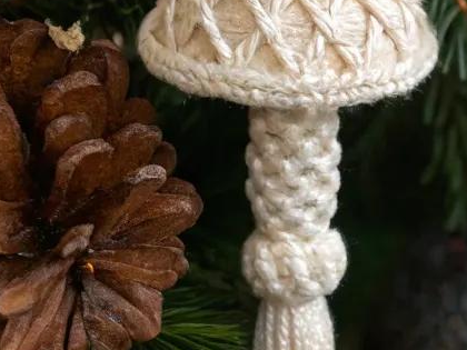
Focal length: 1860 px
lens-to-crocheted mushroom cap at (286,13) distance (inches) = 13.9
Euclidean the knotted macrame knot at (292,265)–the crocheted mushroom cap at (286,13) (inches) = 2.1
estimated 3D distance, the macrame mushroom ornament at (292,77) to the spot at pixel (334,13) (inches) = 0.6
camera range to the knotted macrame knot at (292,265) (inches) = 14.7
